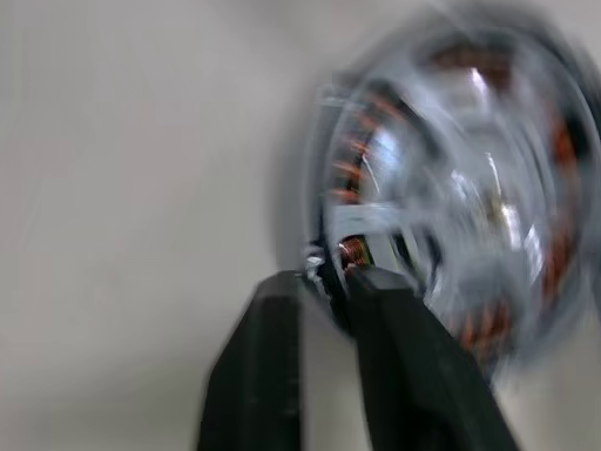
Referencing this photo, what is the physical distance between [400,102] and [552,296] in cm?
7.0

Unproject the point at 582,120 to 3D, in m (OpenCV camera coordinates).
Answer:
(0.077, -0.029, 0.133)

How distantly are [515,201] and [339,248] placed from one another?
53mm

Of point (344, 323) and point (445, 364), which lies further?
point (344, 323)

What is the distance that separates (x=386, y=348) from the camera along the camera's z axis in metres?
0.07

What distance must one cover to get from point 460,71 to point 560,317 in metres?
0.07

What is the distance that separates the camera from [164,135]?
0.11 m

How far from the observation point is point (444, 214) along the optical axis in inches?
4.82

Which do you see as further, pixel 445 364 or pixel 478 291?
pixel 478 291

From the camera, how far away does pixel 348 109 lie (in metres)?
0.11

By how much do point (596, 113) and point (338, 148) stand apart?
0.08 m

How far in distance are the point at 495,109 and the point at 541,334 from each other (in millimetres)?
64

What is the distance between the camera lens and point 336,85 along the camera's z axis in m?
0.12

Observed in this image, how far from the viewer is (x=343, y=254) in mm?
112

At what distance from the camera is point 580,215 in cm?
13.3

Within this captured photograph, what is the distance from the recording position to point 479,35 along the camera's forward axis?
122 millimetres

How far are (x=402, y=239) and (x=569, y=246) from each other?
5.2cm

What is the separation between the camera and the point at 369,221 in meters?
0.12

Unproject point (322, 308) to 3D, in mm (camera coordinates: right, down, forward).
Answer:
(5, 20, 112)

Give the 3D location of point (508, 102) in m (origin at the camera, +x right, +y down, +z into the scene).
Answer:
(0.055, -0.033, 0.127)

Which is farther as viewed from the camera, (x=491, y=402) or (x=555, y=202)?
(x=555, y=202)
